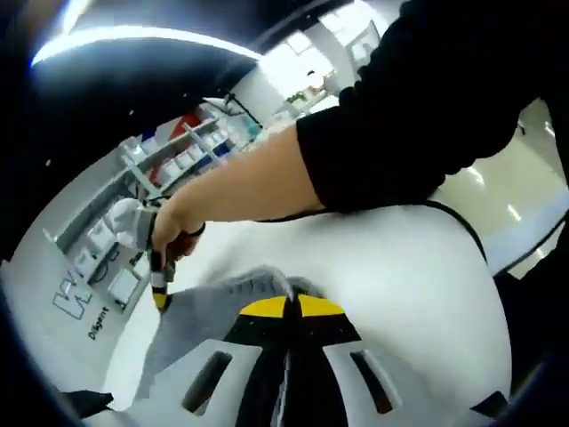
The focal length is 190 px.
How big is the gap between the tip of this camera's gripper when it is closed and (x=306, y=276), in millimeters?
53

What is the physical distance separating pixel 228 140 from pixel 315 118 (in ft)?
15.88

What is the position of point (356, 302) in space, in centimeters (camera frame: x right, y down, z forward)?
(5.0, 6.5, 12.0)

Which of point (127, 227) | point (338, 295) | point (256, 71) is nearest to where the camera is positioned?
point (338, 295)

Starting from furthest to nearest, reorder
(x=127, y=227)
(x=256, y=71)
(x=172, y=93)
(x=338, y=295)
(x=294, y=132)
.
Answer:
(x=256, y=71) > (x=172, y=93) > (x=127, y=227) > (x=294, y=132) > (x=338, y=295)

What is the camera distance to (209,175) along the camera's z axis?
212 millimetres

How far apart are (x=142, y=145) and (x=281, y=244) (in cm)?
305.8

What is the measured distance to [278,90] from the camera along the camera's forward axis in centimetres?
445.5

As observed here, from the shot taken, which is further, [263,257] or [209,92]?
[209,92]

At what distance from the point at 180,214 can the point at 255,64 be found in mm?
5881

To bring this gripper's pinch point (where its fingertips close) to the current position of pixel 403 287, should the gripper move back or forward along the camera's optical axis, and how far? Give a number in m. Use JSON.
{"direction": "back", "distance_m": 0.021}

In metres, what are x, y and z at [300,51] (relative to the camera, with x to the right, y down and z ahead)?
(0.363, -4.363, 3.693)

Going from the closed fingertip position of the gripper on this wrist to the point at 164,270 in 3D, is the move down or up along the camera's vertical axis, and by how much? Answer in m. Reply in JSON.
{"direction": "down", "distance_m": 0.041}

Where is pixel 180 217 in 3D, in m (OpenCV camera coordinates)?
(-0.146, 0.006, 0.229)

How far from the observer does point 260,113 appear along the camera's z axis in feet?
16.28

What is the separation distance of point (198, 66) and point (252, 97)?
2379 mm

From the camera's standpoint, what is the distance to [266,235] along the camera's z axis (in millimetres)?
289

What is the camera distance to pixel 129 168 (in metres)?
1.72

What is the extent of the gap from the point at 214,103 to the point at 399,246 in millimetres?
1905

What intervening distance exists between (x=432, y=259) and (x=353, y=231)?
86 millimetres

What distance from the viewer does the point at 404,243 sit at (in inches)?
4.95

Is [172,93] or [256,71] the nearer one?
[172,93]

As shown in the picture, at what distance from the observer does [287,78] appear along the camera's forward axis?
4.22m

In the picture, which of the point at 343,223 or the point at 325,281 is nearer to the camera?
the point at 325,281

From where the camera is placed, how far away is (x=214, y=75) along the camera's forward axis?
10.812ft

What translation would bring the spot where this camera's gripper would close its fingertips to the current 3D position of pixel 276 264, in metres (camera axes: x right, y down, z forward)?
(-0.010, 0.010, 0.092)

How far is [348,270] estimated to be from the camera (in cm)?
14.6
